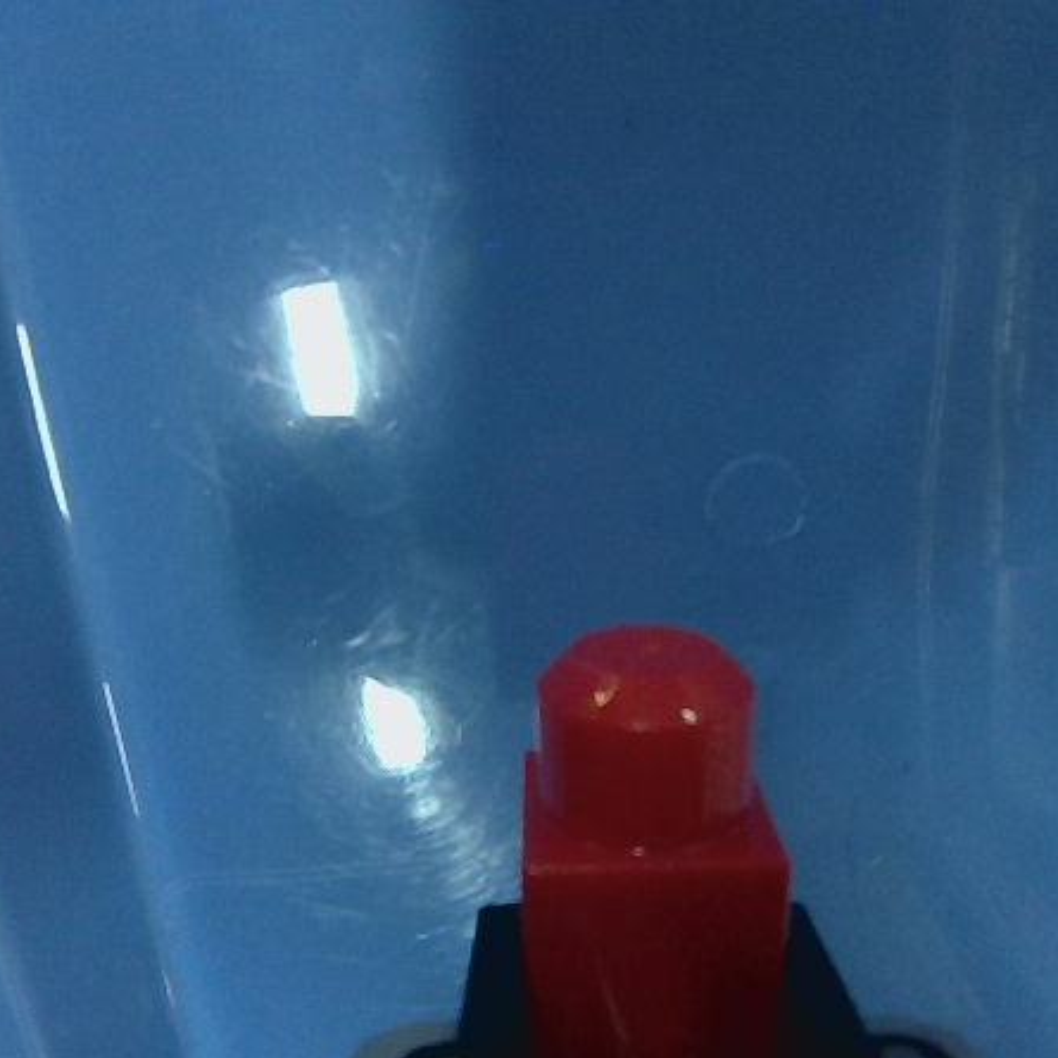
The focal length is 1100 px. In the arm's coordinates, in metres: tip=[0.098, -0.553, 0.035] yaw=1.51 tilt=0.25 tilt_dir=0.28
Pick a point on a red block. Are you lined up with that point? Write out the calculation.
Red block: at (652, 849)
Spot straight below the gripper: (641, 970)
Gap right in the picture ~ -0.002 m
Gap up in the picture ~ 0.036 m
Picture right, in the arm's axes = (cos(yaw), sin(yaw)) = (cos(1.51), sin(1.51)) = (0.061, 0.998)
Picture up, in the arm's axes = (-sin(yaw), cos(yaw)) = (-0.998, 0.061)
Move = gap right * picture right + gap up * picture up = -0.002 * (0.061, 0.998) + 0.036 * (-0.998, 0.061) = (-0.036, 0.000) m
Target = tip + move = (0.098, -0.553) + (-0.036, 0.000) = (0.062, -0.553) m
Length of the move = sqrt((-0.036)**2 + 0.000**2) = 0.036 m
Lined up (within 0.02 m)? 0.036 >= 0.02, so no
